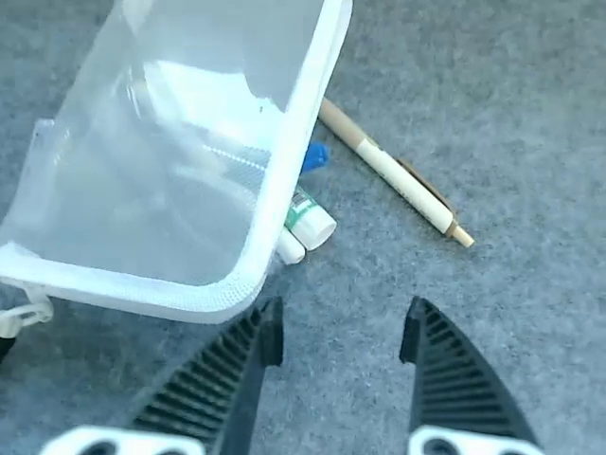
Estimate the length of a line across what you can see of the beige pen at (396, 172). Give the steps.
Actual span ≈ 1.5 cm
Edges: (387, 183), (405, 164)
Apparent span = sqrt((405 - 387)^2 + (183 - 164)^2) = 26 px
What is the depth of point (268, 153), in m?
0.232
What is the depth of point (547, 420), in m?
0.186
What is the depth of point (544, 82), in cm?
25.7
